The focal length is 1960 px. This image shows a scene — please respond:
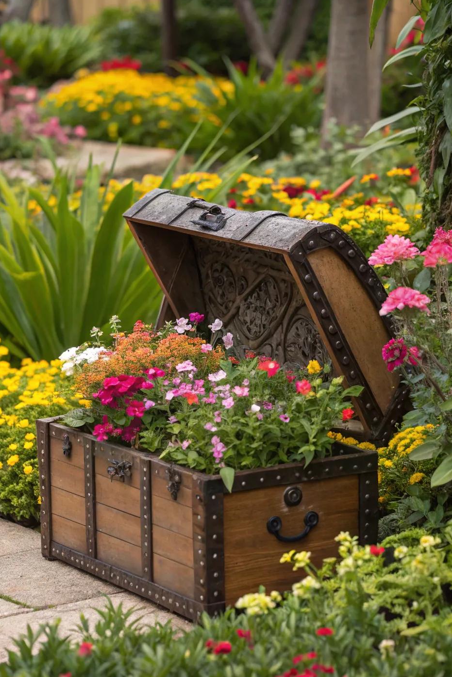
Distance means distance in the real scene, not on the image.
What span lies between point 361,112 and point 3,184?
5329 millimetres

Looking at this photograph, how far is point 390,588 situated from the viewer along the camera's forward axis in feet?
17.0

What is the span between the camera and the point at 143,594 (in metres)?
6.31

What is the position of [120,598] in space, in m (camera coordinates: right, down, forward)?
(-0.35, 0.86, 6.45)

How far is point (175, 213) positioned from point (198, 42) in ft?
89.8

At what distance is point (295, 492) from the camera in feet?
19.8

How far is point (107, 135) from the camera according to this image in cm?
2231

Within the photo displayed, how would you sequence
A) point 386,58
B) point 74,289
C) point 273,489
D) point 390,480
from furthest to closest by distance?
point 386,58 → point 74,289 → point 390,480 → point 273,489

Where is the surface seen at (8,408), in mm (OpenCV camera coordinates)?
(-1010, 323, 9078)

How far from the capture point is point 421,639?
492cm

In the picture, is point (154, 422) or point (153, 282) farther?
point (153, 282)

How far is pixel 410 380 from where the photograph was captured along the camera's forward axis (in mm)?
6262

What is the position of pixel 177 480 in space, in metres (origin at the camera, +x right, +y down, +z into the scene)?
(-0.14, 0.43, 5.91)

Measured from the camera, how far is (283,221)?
6.53m

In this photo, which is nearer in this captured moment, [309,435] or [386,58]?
[309,435]

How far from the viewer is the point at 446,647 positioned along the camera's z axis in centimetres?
462

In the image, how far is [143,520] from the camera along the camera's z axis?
627 centimetres

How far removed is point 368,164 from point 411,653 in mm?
9154

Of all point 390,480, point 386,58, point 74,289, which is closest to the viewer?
point 390,480

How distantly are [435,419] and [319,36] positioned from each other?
28.8 metres

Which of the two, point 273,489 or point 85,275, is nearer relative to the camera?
point 273,489

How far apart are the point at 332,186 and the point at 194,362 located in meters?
6.15

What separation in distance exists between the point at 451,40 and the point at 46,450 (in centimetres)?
210
